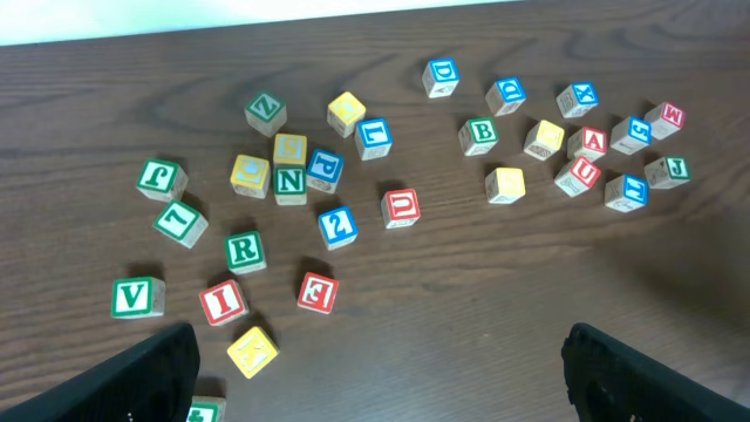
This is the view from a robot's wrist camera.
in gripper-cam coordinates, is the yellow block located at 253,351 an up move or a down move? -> Down
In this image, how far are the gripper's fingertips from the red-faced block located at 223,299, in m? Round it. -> 0.26 meters
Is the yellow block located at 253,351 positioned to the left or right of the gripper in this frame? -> Left
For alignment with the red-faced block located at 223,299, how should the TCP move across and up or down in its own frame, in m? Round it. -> Left: 0.13 meters, then down: 0.13 meters
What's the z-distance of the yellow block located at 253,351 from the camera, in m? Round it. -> 0.31 meters
